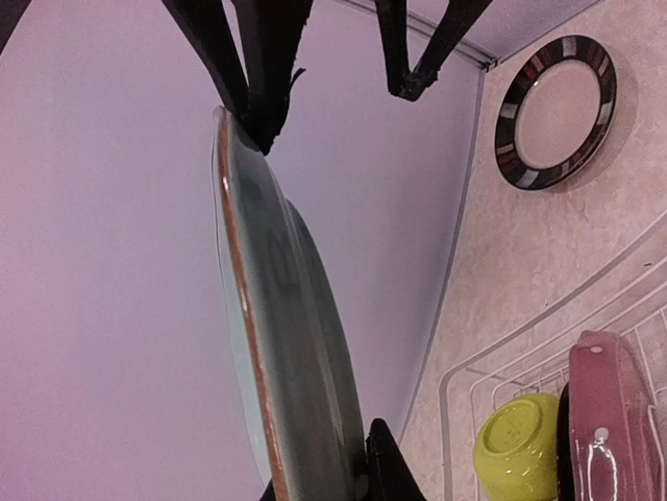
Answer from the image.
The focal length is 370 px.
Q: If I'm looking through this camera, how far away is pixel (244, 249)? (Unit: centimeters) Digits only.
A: 6.7
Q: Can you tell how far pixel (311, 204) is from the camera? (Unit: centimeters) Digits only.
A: 57.5
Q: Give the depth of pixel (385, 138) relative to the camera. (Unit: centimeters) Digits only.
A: 60.9
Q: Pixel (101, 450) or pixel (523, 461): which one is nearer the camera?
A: pixel (523, 461)
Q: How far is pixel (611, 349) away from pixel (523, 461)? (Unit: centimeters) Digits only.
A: 13.2
